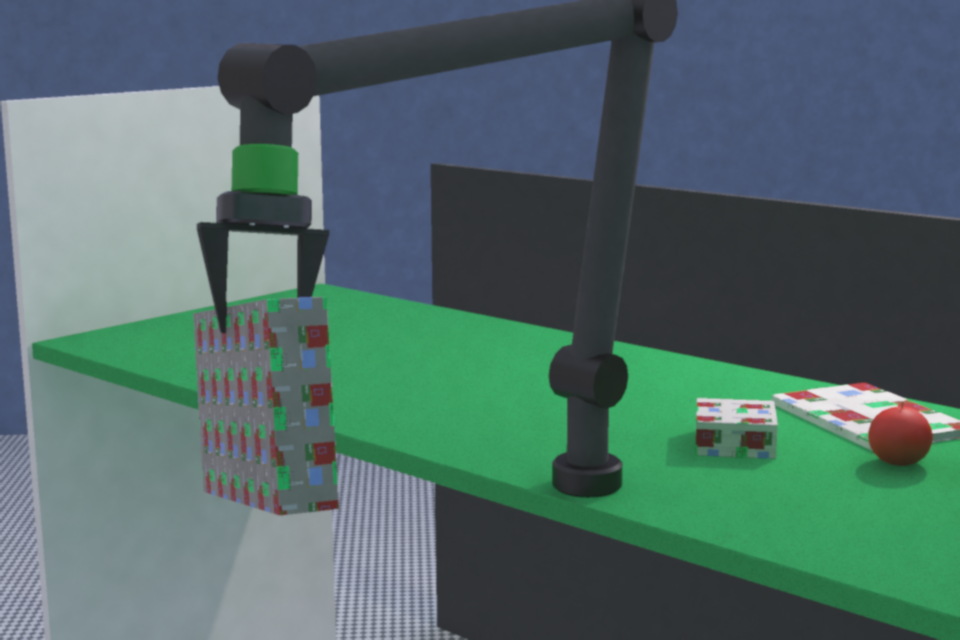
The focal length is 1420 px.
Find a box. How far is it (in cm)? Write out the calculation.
Position in the image: (268, 405)
Opposite edges: (259, 301), (272, 512)
Size in the image = sqrt((272 - 259)^2 + (512 - 301)^2) = 211 px
Physical size: about 18.6 cm
Distance from the camera = focal length * physical size / size in the image = 1420 * 18.6 / 211 = 125.2 cm
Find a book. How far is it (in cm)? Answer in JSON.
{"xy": [857, 410], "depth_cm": 204.4}
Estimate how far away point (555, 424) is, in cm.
203.2
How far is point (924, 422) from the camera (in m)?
1.824
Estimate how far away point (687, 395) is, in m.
2.172
